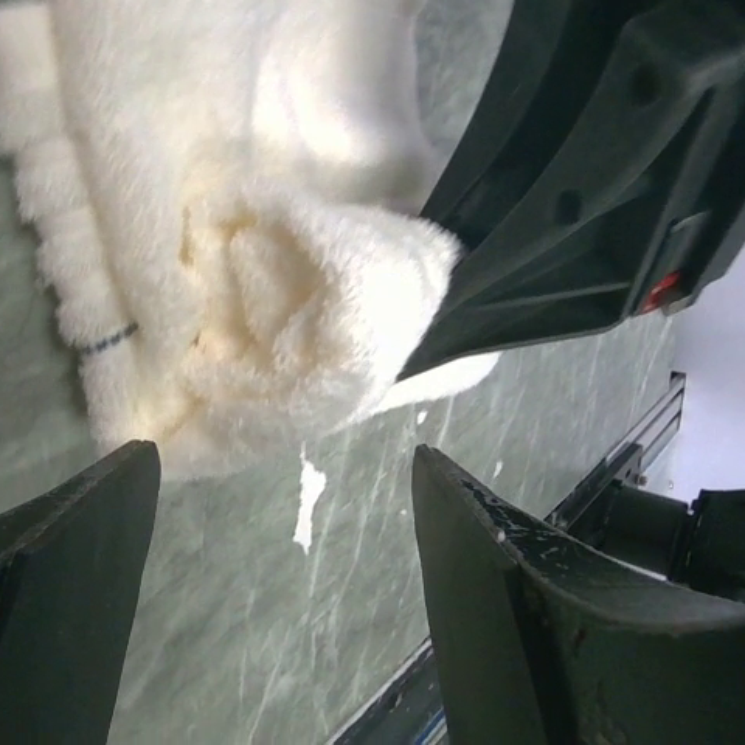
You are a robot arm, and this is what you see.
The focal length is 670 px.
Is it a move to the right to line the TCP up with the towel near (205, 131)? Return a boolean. false
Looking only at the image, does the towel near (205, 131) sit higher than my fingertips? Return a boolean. true
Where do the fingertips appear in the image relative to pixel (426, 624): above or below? above
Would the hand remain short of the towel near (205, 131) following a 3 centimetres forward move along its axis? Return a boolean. true
